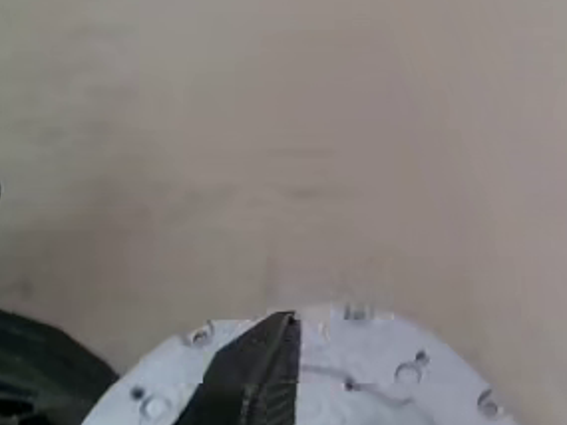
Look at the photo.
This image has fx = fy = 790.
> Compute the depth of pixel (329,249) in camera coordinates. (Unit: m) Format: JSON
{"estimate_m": 0.24}
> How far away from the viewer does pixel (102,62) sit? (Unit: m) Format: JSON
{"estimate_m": 0.32}
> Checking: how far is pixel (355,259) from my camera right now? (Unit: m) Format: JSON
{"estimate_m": 0.23}
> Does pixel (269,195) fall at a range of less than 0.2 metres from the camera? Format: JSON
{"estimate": false}
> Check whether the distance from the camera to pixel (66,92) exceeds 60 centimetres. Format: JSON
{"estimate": false}
